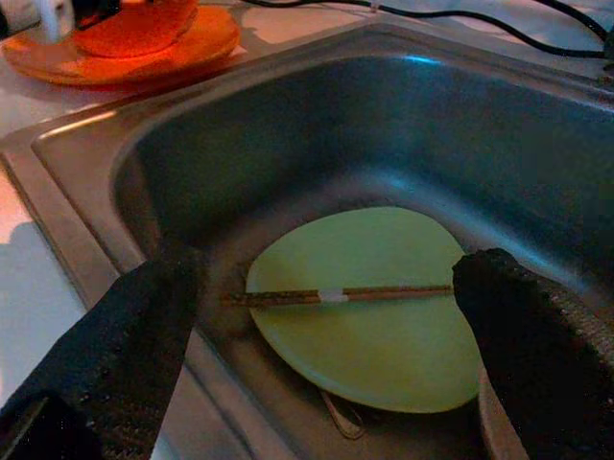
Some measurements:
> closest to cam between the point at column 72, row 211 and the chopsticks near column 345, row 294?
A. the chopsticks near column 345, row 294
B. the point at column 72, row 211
B
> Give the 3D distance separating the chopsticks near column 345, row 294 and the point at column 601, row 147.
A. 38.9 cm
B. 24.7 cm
B
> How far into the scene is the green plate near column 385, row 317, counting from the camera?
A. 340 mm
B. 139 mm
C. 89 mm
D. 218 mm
A
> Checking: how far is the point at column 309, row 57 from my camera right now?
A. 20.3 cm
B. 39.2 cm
B
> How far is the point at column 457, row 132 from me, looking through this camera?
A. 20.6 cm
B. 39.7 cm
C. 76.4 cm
B
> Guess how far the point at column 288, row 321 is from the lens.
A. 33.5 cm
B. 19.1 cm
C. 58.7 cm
A
